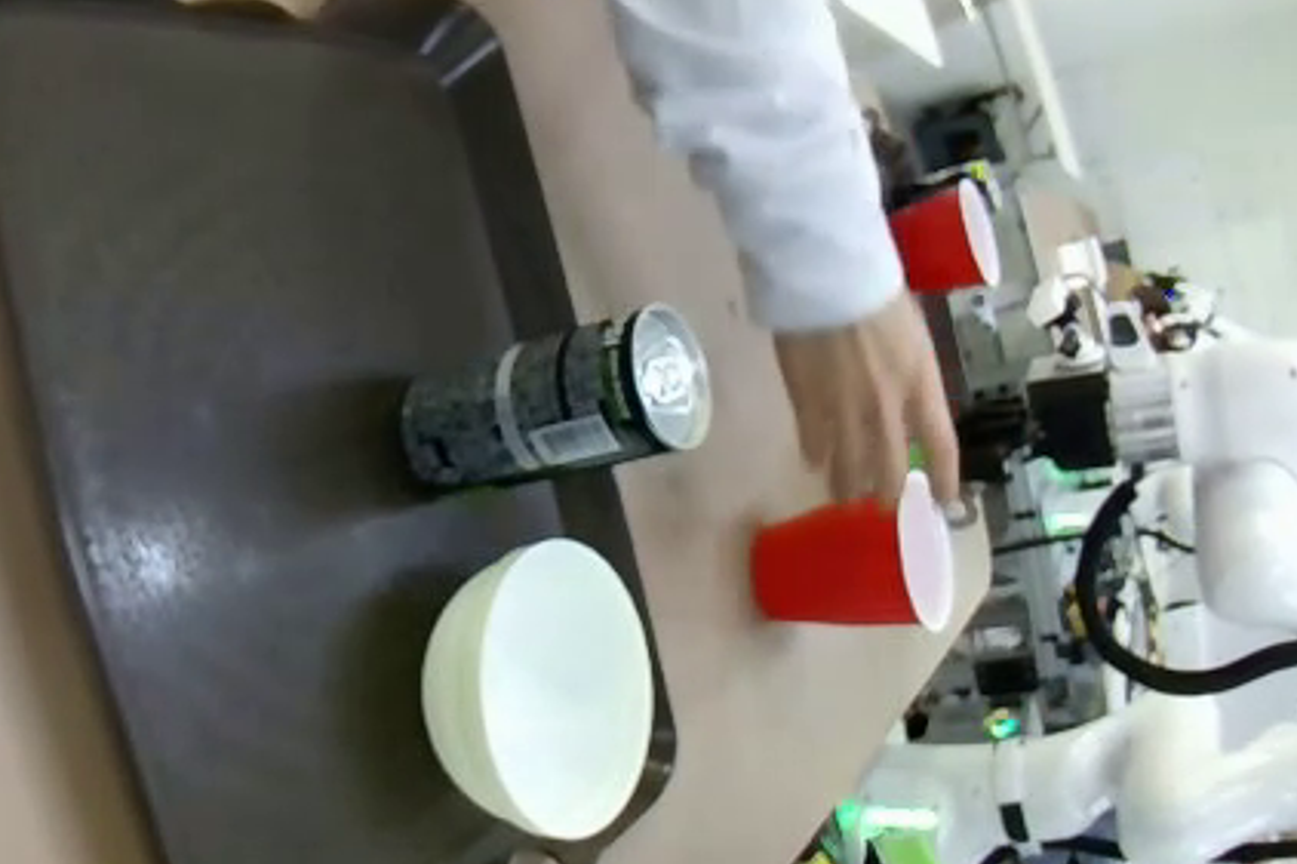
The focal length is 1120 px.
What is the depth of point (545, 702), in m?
0.40
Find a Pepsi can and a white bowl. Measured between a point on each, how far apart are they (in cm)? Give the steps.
Pepsi can: at (563, 398), depth ≈ 37.5 cm
White bowl: at (545, 684), depth ≈ 40.5 cm
Gap across the image ≈ 10.3 cm
Depth gap = 40.5 − 37.5 = 3.0 cm
Straight-line distance = √(gap across the image² + depth gap²) = √(10.3² + 3.0²) = 10.7 cm
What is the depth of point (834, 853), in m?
0.99
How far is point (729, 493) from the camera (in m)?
0.68
